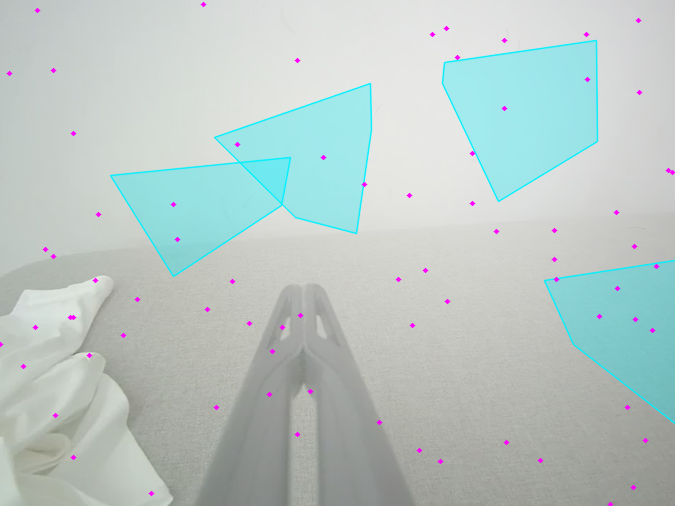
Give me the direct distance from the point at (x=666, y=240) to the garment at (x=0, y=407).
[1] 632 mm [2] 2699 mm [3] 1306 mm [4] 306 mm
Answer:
1
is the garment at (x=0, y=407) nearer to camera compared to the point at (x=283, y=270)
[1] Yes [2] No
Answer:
1
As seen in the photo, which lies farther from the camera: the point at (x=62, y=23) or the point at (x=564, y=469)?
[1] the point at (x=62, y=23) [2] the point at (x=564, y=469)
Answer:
1
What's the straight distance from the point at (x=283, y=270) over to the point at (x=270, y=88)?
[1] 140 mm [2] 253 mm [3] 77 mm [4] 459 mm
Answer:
2
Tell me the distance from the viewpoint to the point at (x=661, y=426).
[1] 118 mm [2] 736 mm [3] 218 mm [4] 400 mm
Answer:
3
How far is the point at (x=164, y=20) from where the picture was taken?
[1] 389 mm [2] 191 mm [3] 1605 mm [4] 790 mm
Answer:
1
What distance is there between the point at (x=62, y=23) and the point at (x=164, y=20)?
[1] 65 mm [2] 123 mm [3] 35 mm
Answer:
2
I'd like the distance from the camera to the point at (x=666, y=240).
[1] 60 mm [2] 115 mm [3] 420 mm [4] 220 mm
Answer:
3
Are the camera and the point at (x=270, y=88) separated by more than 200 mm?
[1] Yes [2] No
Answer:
1
